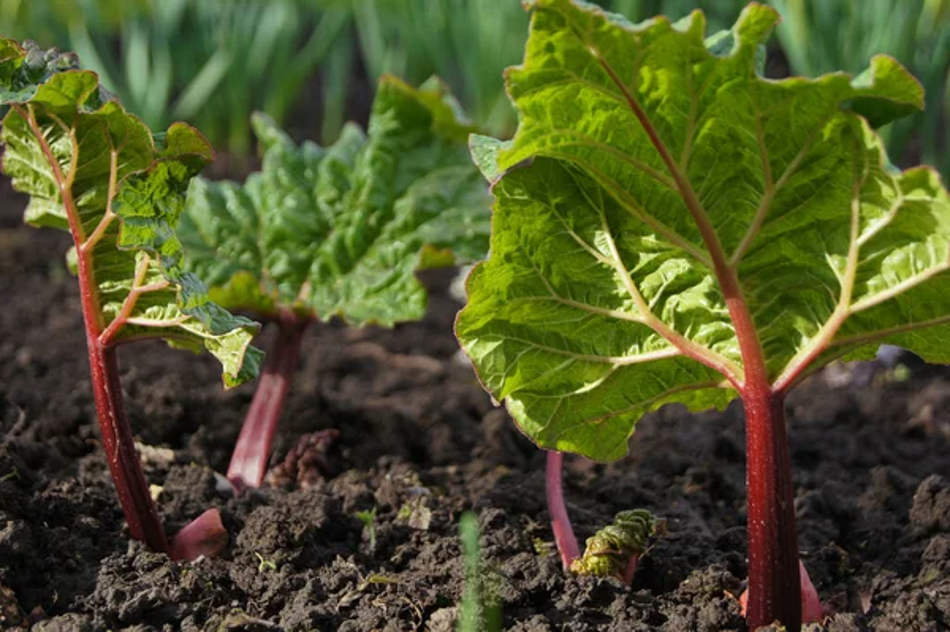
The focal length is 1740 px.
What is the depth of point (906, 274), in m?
0.78
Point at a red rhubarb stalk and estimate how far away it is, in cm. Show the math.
Pixel: (121, 444)
Opposite edges: (79, 276), (152, 548)
Size in the image = sqrt((152 - 79)^2 + (548 - 276)^2) = 282 px
Real size: about 14.0 cm
Depth = focal length * real size / size in the image = 1740 * 14.0 / 282 = 86.4 cm
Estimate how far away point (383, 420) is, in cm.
112.4
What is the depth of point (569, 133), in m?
0.77
